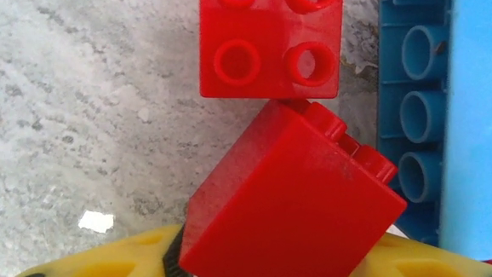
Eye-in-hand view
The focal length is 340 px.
Question: If this photo were printed and then turned round through a half circle, which side would the blue brick near (454, 54) be on, left or right?
[A] left
[B] right
Answer: A

Question: In Hebrew reading order, which of the blue brick near (454, 54) or the red lego near (271, 3) would be read first?
[A] the blue brick
[B] the red lego
Answer: A

Question: If the photo is cropped starting at the lower edge, would the blue brick near (454, 54) be removed before the red lego near (271, 3)?
[A] yes
[B] no
Answer: A

